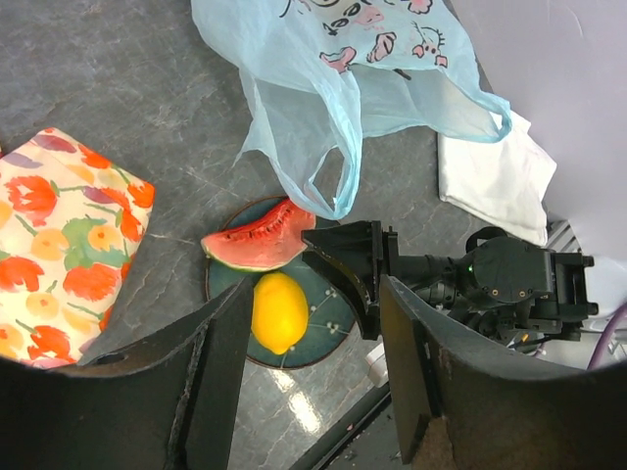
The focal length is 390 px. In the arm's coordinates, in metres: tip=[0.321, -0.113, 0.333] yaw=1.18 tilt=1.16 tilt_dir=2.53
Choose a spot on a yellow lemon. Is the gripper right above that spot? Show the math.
Yellow lemon: pixel (279, 305)
Going straight down, the gripper lands at: (186, 312)
Offset right in the picture ≈ 0.087 m
Offset up in the picture ≈ 0.006 m
Picture right, in the arm's axes = (cos(yaw), sin(yaw)) = (cos(1.18), sin(1.18)) = (0.381, 0.925)
Picture up, in the arm's axes = (-sin(yaw), cos(yaw)) = (-0.925, 0.381)
Move = offset right * picture right + offset up * picture up = 0.087 * (0.381, 0.925) + 0.006 * (-0.925, 0.381) = (0.028, 0.083) m
Target = tip + move = (0.321, -0.113) + (0.028, 0.083) = (0.349, -0.030) m
Length of the move = sqrt(0.028^2 + 0.083^2) = 0.088 m
Lined up (within 0.02 m)? 0.088 >= 0.02, so no
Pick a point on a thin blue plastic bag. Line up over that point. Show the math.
Thin blue plastic bag: pixel (316, 61)
Going straight down, the gripper lands at: (186, 312)
Offset right in the picture ≈ 0.085 m
Offset up in the picture ≈ 0.246 m
Picture right, in the arm's axes = (cos(yaw), sin(yaw)) = (cos(1.18), sin(1.18)) = (0.381, 0.925)
Picture up, in the arm's axes = (-sin(yaw), cos(yaw)) = (-0.925, 0.381)
Move = offset right * picture right + offset up * picture up = 0.085 * (0.381, 0.925) + 0.246 * (-0.925, 0.381) = (-0.195, 0.172) m
Target = tip + move = (0.321, -0.113) + (-0.195, 0.172) = (0.126, 0.059) m
Length of the move = sqrt((-0.195)^2 + 0.172^2) = 0.260 m
Lined up before the move (within 0.02 m)? 0.260 >= 0.02, so no
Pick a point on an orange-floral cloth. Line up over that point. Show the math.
Orange-floral cloth: pixel (74, 212)
Going straight down, the gripper lands at: (186, 312)
Offset right in the picture ≈ -0.115 m
Offset up in the picture ≈ 0.089 m
Picture right, in the arm's axes = (cos(yaw), sin(yaw)) = (cos(1.18), sin(1.18)) = (0.381, 0.925)
Picture up, in the arm's axes = (-sin(yaw), cos(yaw)) = (-0.925, 0.381)
Move = offset right * picture right + offset up * picture up = -0.115 * (0.381, 0.925) + 0.089 * (-0.925, 0.381) = (-0.126, -0.072) m
Target = tip + move = (0.321, -0.113) + (-0.126, -0.072) = (0.195, -0.185) m
Length of the move = sqrt((-0.126)^2 + (-0.072)^2) = 0.145 m
Lined up before the move (within 0.02 m)? 0.145 >= 0.02, so no
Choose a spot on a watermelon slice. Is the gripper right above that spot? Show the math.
Watermelon slice: pixel (262, 245)
Going straight down, the gripper lands at: (186, 312)
Offset right in the picture ≈ 0.070 m
Offset up in the picture ≈ 0.074 m
Picture right, in the arm's axes = (cos(yaw), sin(yaw)) = (cos(1.18), sin(1.18)) = (0.381, 0.925)
Picture up, in the arm's axes = (-sin(yaw), cos(yaw)) = (-0.925, 0.381)
Move = offset right * picture right + offset up * picture up = 0.070 * (0.381, 0.925) + 0.074 * (-0.925, 0.381) = (-0.042, 0.093) m
Target = tip + move = (0.321, -0.113) + (-0.042, 0.093) = (0.279, -0.020) m
Length of the move = sqrt((-0.042)^2 + 0.093^2) = 0.102 m
Lined up (within 0.02 m)? 0.102 >= 0.02, so no
